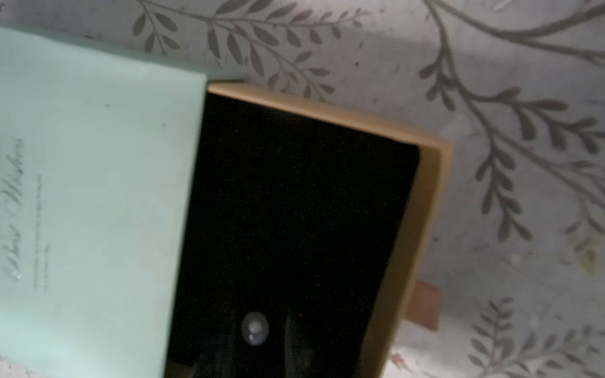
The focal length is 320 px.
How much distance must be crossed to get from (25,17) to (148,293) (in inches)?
4.20

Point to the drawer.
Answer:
(433, 185)

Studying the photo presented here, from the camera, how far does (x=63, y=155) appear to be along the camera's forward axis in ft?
0.26

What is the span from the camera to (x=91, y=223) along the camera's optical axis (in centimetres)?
8.4

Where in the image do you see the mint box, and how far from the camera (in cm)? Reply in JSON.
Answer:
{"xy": [39, 189], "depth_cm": 8.4}

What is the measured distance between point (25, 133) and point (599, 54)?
150 mm

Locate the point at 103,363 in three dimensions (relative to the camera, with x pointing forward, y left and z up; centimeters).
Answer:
(9.4, 5.8, -4.7)

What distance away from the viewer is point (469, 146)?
9.6 centimetres

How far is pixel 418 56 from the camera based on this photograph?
3.57 inches

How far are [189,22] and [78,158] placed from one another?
0.05 metres

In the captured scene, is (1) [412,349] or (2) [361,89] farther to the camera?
(1) [412,349]

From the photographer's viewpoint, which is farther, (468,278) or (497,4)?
(468,278)

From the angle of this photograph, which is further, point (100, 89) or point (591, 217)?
point (591, 217)

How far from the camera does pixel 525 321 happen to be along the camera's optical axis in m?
0.11

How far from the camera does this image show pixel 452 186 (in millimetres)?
100

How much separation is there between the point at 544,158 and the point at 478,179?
1.6 centimetres

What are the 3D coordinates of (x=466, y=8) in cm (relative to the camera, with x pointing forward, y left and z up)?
(8.6, -4.2, 4.4)

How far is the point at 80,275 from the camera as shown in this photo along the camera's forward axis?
8.8cm

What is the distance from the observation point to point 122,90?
7.4 centimetres
